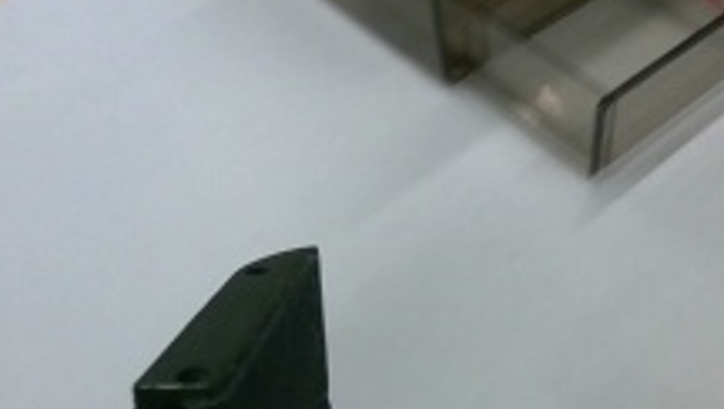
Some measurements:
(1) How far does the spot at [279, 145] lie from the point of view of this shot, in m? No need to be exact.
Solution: 0.26 m
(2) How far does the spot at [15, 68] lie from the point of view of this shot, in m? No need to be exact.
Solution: 0.32 m
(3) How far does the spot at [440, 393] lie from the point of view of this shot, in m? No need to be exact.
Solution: 0.18 m
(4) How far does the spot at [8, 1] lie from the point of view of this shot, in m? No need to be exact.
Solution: 0.36 m
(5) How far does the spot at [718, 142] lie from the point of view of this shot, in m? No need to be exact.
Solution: 0.22 m
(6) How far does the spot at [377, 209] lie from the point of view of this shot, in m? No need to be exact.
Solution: 0.23 m
